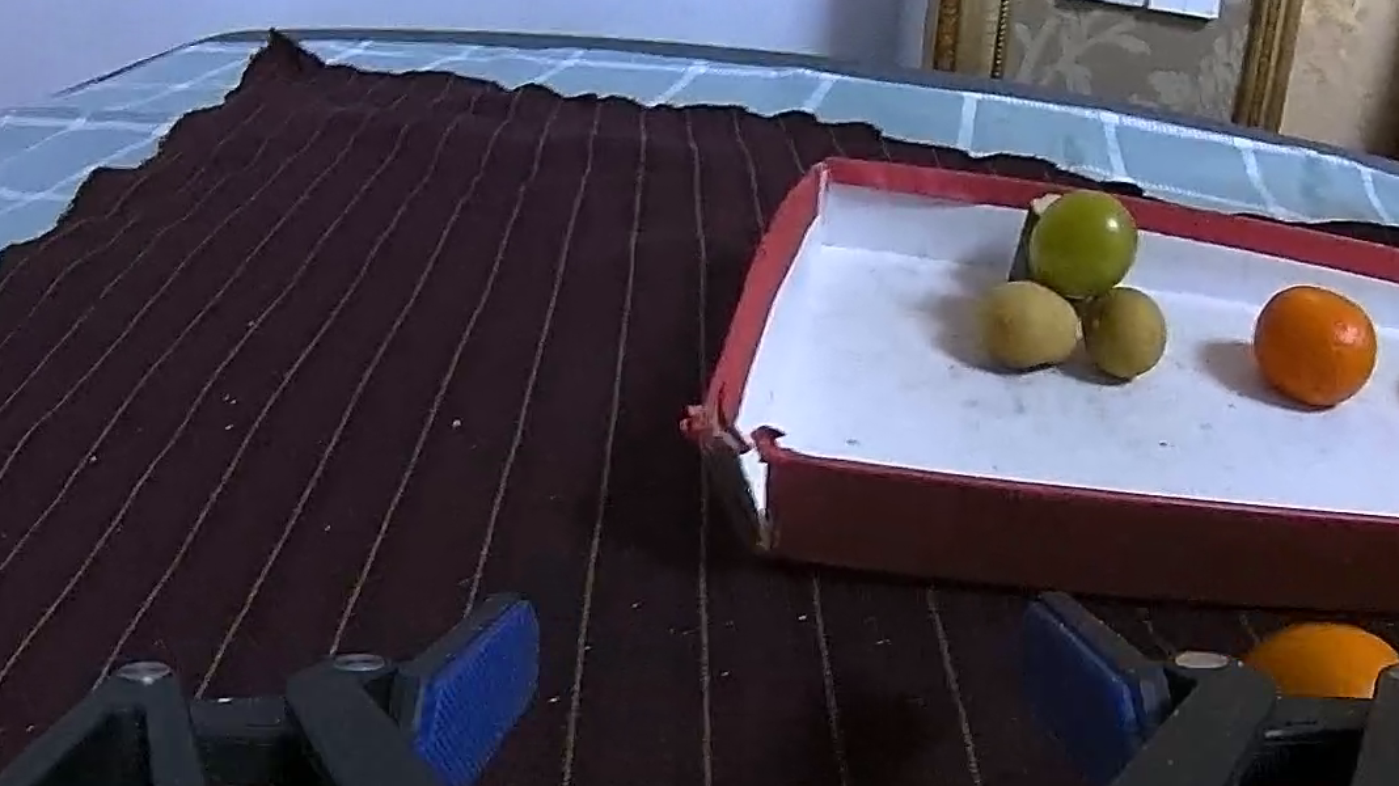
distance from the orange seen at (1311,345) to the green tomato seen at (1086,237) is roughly 8.3 cm
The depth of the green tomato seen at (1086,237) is 28.4 cm.
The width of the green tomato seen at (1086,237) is 3.2 cm.
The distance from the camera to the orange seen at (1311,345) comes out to 27.9 cm.
